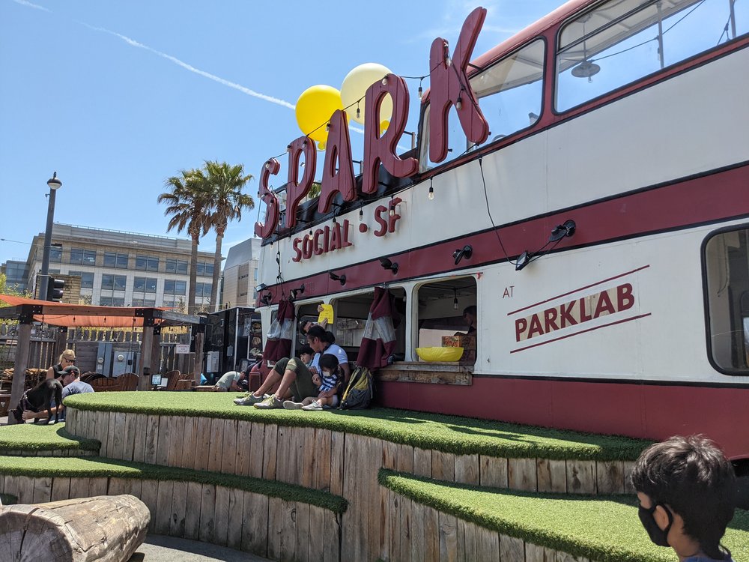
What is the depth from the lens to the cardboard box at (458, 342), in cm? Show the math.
Edge pixels: (441, 340), (476, 342)
True size parallel to the image plane ≈ 40.4 cm
Apparent size = √((476 − 441)² + (342 − 340)²) = 35 px
Focal length ≈ 570 px
Depth = focal length × true size ÷ apparent size = 570 × 40.4 ÷ 35 = 657.9 cm
